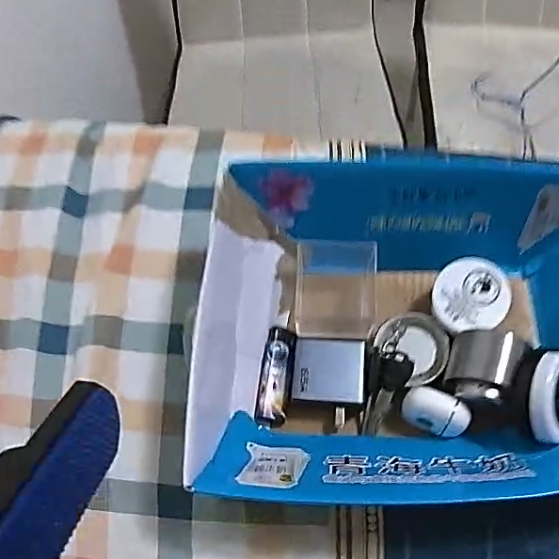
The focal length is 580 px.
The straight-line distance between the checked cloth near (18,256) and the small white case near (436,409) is 414 mm.
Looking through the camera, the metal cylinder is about 420 mm away.
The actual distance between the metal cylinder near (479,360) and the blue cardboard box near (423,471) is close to 94 mm.
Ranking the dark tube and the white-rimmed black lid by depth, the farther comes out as the dark tube.
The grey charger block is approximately 54 mm in width.
